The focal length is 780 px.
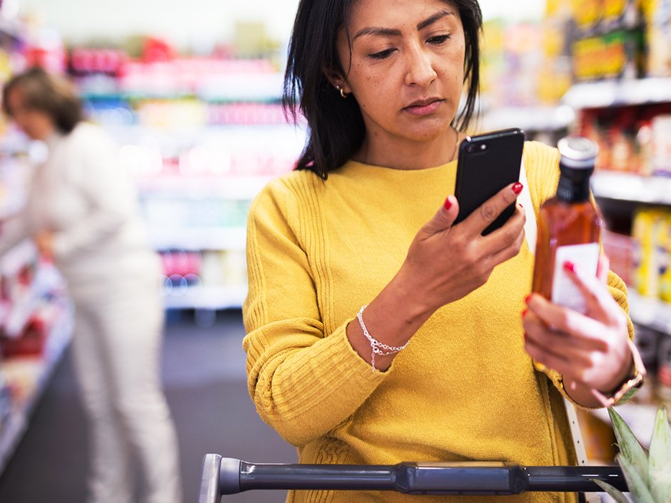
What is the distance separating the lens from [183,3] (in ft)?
24.7

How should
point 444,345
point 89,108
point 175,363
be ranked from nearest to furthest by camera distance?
point 444,345, point 175,363, point 89,108

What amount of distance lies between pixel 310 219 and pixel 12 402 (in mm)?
3319

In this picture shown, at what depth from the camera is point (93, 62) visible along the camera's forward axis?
6610mm

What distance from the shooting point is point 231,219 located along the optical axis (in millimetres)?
6903

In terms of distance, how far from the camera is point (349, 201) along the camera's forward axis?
4.72ft

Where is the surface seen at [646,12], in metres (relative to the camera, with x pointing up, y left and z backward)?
(0.87, -1.13, -2.79)

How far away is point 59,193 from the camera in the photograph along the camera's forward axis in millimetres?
3380

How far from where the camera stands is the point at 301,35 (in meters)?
1.46

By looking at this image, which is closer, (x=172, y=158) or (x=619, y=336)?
(x=619, y=336)

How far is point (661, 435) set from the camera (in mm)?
1042

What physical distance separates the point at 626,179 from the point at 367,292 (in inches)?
72.5

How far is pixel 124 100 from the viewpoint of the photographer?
6786mm

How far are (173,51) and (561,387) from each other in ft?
19.8

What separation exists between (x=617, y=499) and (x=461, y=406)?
312 mm

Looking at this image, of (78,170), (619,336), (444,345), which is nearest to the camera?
(619,336)

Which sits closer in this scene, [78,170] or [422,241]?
[422,241]

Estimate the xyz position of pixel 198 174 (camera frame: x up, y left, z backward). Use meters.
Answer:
(0.67, 1.18, -6.79)

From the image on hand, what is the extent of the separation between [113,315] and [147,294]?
181 mm

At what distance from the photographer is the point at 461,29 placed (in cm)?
135

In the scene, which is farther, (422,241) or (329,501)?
(329,501)

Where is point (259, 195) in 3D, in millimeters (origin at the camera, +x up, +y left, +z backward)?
(106, 143, -1470)

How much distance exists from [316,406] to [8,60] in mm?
4064
